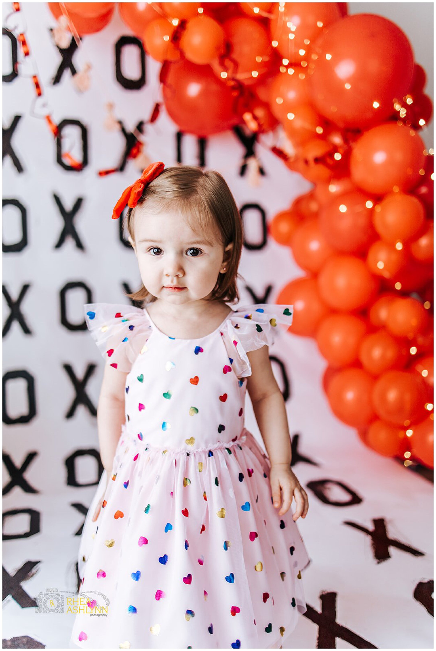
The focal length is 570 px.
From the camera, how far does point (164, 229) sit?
0.94m

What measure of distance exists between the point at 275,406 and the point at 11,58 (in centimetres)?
130

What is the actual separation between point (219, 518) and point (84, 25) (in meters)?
1.32

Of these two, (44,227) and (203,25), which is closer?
(203,25)

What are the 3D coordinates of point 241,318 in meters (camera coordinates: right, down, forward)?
(0.04, -0.01, 1.06)

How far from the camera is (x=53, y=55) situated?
65.7 inches

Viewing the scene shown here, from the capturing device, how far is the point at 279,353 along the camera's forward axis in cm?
194

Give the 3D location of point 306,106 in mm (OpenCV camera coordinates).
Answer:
(238, -586, 1522)

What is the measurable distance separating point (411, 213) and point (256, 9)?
660mm

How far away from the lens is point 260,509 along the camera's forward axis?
1.05 metres

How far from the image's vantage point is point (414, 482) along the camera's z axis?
1771 mm

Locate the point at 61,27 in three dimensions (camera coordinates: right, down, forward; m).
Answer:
(-0.43, -0.83, 1.57)

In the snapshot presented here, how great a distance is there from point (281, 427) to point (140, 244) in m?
0.43

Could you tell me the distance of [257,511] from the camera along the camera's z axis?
1022 mm

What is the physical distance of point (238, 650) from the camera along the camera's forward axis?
36.9 inches

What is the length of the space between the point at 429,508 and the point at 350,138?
41.6 inches

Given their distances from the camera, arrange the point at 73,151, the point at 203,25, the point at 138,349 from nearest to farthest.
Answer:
the point at 138,349, the point at 203,25, the point at 73,151

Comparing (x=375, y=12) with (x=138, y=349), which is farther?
(x=375, y=12)

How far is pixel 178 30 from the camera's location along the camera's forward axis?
4.80ft

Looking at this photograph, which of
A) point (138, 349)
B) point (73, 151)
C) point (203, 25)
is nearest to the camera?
point (138, 349)

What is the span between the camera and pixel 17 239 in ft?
5.63

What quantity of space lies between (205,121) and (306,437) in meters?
1.08

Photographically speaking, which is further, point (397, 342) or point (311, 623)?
point (397, 342)
